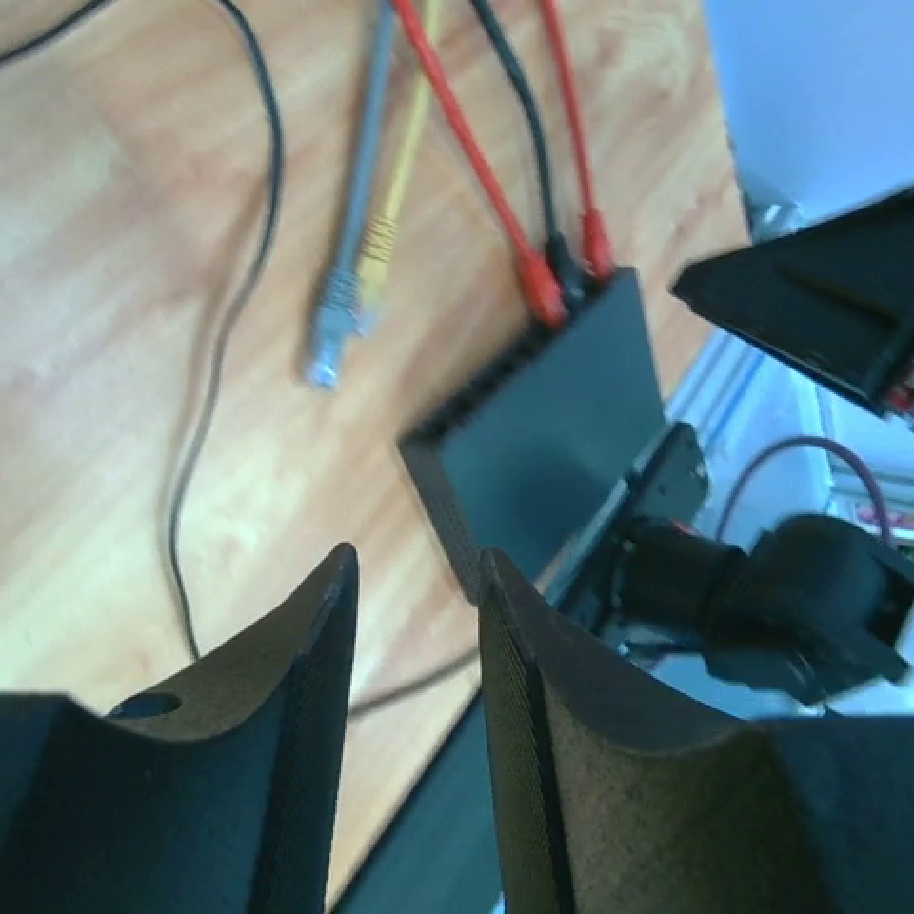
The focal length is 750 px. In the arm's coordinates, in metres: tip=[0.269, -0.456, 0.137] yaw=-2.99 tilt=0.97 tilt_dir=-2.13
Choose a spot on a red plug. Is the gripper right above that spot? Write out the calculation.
Red plug: pixel (543, 290)
Spot straight below the gripper: (148, 469)
Gap right in the image ~ 0.181 m
Gap up in the image ~ 0.062 m
Image right, in the arm's axes = (cos(yaw), sin(yaw)) = (cos(-2.99), sin(-2.99)) = (-0.989, -0.151)
Image up, in the arm's axes = (-sin(yaw), cos(yaw)) = (0.151, -0.989)
Move = gap right * image right + gap up * image up = 0.181 * (-0.989, -0.151) + 0.062 * (0.151, -0.989) = (-0.170, -0.089) m
New position = tip + move = (0.269, -0.456) + (-0.170, -0.089) = (0.099, -0.545) m
Length of the move = sqrt((-0.170)**2 + (-0.089)**2) = 0.192 m
Lined up (within 0.02 m)? 0.192 >= 0.02, so no
